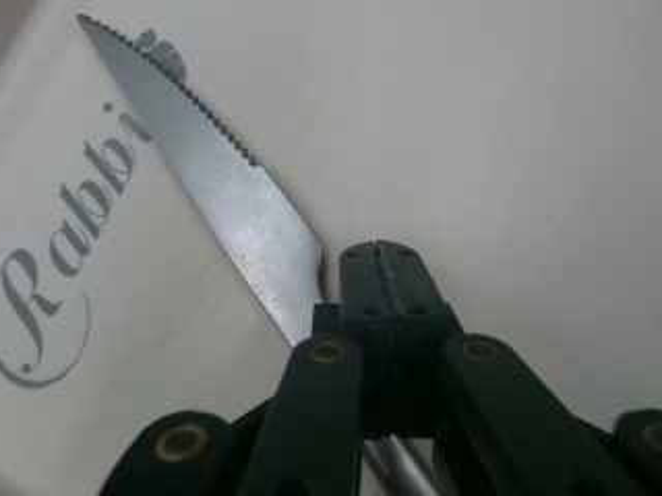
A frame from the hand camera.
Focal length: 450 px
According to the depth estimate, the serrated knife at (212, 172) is 12.4 centimeters from the camera.
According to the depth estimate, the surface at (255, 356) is 11.5 centimeters from the camera.
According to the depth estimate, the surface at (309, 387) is 6.3 centimeters from the camera.
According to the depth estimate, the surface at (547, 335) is 11.0 centimeters from the camera.
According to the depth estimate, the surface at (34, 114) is 13.3 centimeters from the camera.
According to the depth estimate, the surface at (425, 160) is 12.0 centimeters from the camera.
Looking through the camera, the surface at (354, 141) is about 12.3 centimeters away.
